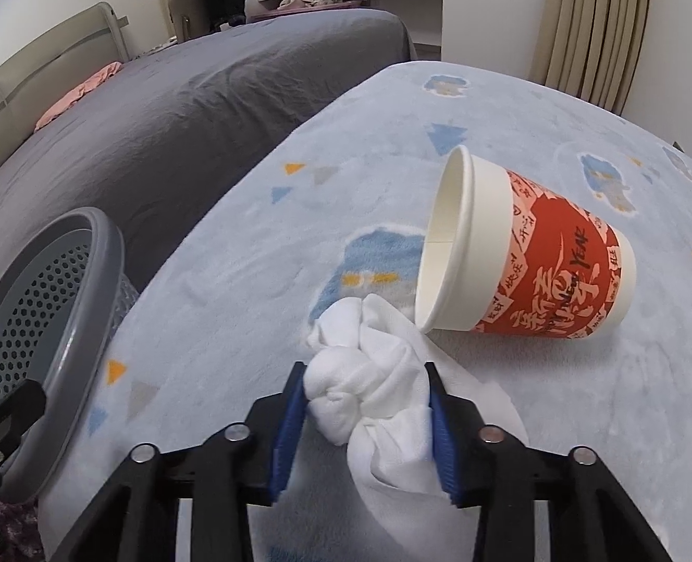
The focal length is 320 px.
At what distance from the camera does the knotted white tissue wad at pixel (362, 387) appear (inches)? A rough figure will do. Around 4 in.
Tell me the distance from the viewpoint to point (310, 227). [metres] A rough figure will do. Roughly 0.18 m.
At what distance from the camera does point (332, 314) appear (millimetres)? 129 mm, roughly.
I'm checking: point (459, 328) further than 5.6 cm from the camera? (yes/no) yes
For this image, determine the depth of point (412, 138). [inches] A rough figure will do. Estimated at 9 in.
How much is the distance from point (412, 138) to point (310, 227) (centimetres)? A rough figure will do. ~12 cm
